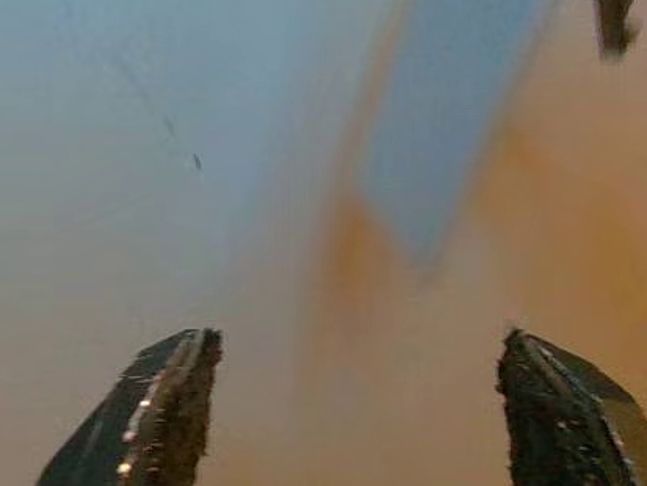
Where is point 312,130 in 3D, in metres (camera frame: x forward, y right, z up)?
(0.240, -0.005, 0.042)

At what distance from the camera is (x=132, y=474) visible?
7.4 centimetres

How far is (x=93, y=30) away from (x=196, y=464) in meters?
0.14

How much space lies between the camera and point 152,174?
215 millimetres

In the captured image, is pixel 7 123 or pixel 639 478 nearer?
pixel 639 478

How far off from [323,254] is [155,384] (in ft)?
0.57

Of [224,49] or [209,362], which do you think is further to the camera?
[224,49]

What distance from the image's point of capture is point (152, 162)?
8.40 inches

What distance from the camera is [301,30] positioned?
0.22 m

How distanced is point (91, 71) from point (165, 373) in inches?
5.28

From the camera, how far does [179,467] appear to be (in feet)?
0.29

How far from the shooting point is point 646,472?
79 mm

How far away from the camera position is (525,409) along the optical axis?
0.331 feet

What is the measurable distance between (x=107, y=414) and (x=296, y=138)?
0.554 feet

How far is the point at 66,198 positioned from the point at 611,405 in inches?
6.80

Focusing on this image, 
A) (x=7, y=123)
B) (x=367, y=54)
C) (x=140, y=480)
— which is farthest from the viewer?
(x=367, y=54)

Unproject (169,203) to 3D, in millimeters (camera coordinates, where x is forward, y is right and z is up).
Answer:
(222, -55, 14)

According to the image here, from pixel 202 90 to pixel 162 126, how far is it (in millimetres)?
19

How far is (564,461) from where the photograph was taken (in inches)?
3.51

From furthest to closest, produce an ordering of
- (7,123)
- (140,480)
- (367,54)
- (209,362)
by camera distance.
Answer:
(367,54), (7,123), (209,362), (140,480)

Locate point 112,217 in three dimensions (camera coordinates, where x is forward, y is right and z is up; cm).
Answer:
(21.3, -7.3, 0.9)

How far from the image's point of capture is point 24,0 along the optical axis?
0.17m
